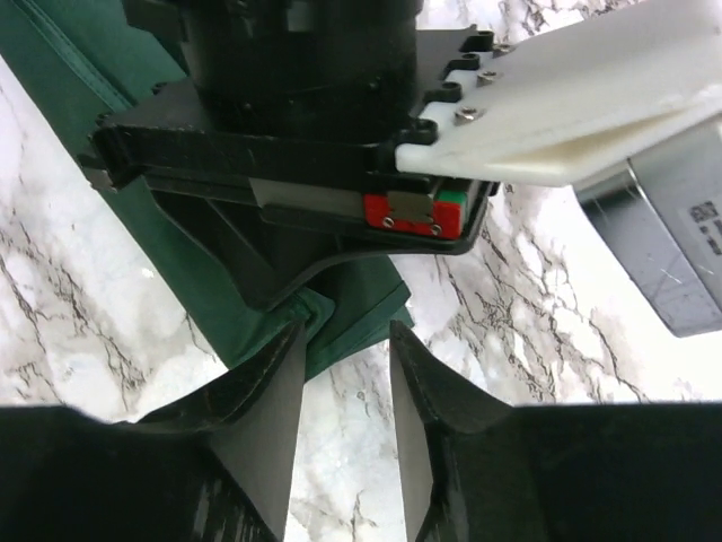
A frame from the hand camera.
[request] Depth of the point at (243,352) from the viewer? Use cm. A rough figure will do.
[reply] Its depth is about 20 centimetres.
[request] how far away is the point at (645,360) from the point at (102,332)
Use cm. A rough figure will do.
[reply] That's roughly 27 centimetres.
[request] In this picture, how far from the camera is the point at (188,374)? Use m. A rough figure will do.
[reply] 0.21 metres, roughly.
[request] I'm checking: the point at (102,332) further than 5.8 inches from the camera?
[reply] Yes.
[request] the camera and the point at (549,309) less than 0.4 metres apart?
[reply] Yes.
